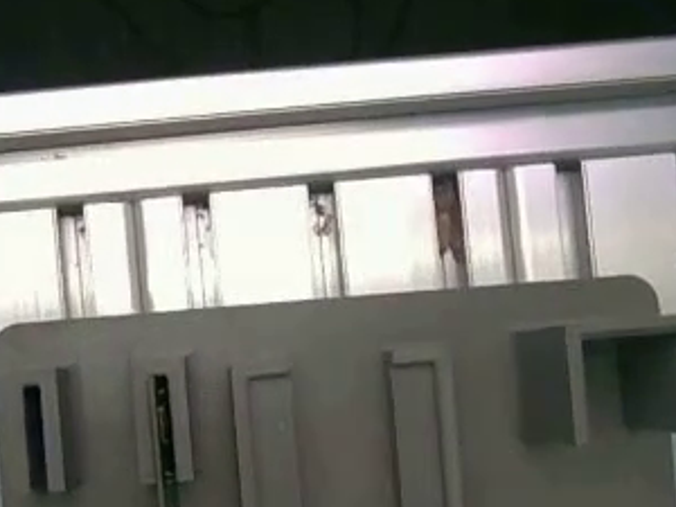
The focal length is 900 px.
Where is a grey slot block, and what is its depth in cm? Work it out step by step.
Location: (417, 368)
Opposite edges: (392, 447), (457, 443)
Span in the image = √((457 - 392)² + (447 - 443)²) = 65 px
Physical span ≈ 1.9 cm
Depth = focal length × physical span / span in the image = 900 × 1.9 / 65 = 26.3 cm
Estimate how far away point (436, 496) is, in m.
0.264
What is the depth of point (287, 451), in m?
0.264
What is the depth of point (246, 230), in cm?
28.2
